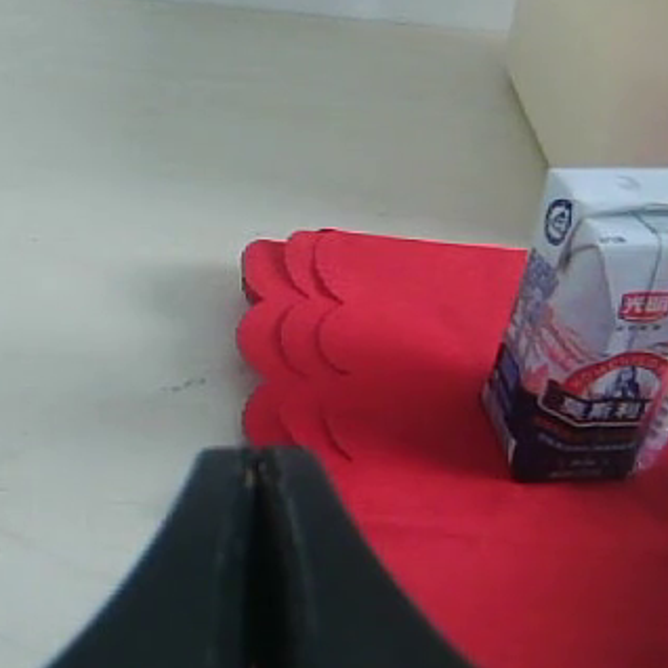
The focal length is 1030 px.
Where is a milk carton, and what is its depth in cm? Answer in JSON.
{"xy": [633, 282], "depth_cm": 29.6}
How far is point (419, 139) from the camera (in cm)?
55.8
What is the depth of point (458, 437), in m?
0.362
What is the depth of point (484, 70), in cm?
63.4
